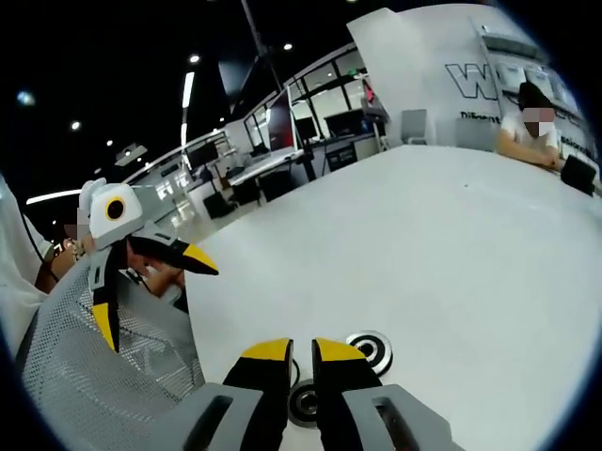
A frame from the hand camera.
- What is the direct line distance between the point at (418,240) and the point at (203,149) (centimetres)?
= 390.8
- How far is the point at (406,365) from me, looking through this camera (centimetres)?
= 12.4
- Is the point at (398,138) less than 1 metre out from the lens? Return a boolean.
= false
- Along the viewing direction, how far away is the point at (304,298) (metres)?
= 0.230
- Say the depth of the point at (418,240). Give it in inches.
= 9.9
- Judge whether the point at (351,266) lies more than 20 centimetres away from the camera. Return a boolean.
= true
